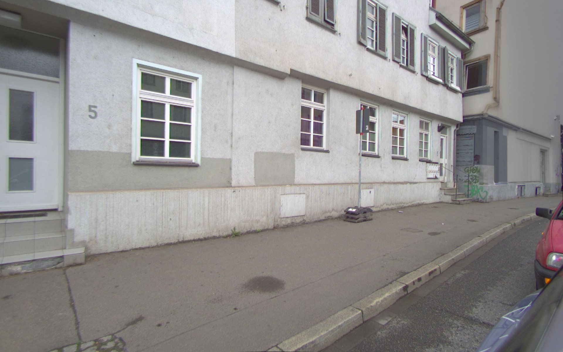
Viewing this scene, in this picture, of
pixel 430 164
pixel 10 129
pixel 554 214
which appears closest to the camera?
pixel 554 214

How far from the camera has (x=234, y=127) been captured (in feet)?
19.9

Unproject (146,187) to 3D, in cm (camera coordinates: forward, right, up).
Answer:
(499, -225, -25)

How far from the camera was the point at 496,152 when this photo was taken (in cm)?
1333

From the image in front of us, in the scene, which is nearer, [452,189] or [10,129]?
[10,129]

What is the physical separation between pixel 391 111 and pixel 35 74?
9.52 metres

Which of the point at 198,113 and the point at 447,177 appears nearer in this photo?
the point at 198,113

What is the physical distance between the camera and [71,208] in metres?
4.17

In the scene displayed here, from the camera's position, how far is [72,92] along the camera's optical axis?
4335 millimetres

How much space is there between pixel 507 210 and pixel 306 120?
807 cm

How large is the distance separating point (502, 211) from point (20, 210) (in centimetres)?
1305

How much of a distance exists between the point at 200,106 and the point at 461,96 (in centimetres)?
1278

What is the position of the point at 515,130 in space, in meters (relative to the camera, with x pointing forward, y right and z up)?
(14.19, 11.60, 1.96)

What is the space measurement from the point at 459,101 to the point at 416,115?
361 centimetres

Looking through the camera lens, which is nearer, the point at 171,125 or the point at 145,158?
the point at 145,158

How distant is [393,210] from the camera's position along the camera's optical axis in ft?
31.7

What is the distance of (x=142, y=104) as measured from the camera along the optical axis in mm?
5000

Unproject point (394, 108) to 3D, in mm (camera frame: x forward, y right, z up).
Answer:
(10330, 4152, 2170)

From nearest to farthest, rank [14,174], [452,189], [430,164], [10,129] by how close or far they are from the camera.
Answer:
[14,174] < [10,129] < [430,164] < [452,189]

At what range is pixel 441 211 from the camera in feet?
31.6

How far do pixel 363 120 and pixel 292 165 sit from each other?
241 cm

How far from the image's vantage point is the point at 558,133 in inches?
659

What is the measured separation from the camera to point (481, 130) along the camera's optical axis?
44.3 feet
